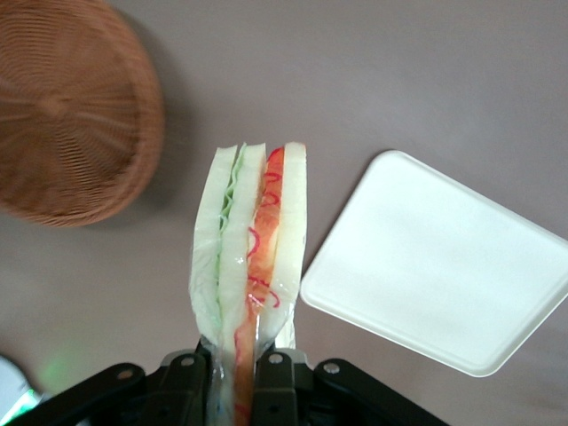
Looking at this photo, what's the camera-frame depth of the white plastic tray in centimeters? Approximately 51.1 cm.
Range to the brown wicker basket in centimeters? It's roughly 42.7 cm from the lens.
